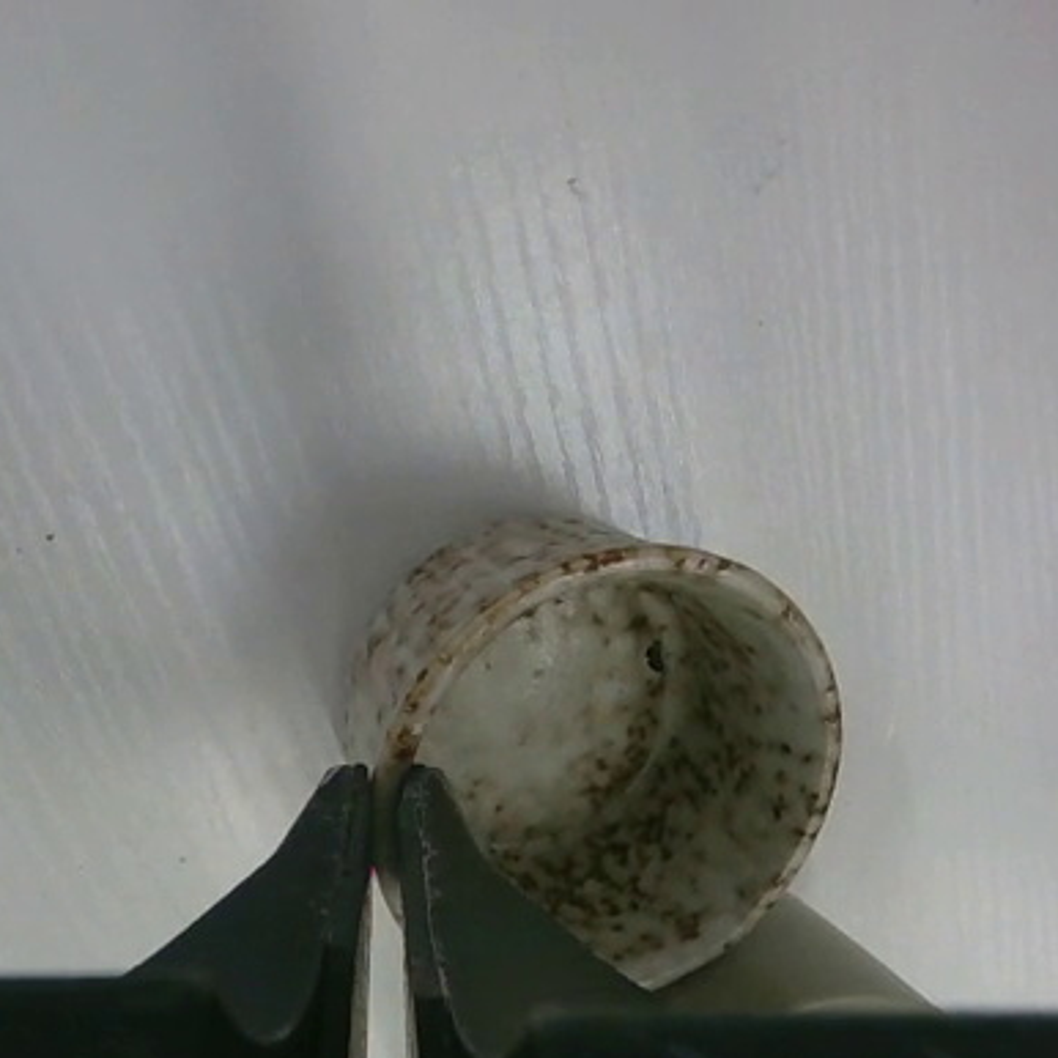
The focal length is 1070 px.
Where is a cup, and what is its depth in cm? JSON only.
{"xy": [623, 700], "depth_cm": 19.0}
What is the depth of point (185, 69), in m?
0.14
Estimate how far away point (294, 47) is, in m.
0.15
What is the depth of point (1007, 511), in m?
0.20
